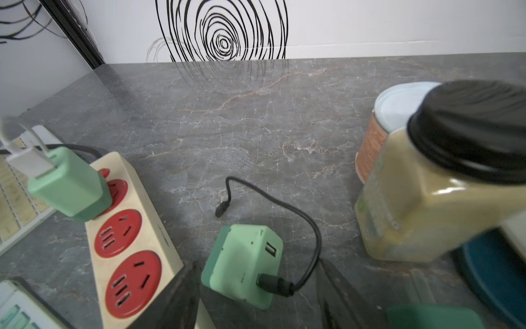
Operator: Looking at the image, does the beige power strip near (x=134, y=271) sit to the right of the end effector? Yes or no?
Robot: No.
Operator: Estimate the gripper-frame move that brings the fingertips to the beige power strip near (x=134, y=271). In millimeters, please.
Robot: Left: 85 millimeters, down: 30 millimeters, forward: 19 millimeters.
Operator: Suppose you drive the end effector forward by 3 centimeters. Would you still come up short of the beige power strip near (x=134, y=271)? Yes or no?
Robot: No.
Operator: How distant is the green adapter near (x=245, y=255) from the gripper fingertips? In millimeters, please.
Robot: roughly 20 millimeters
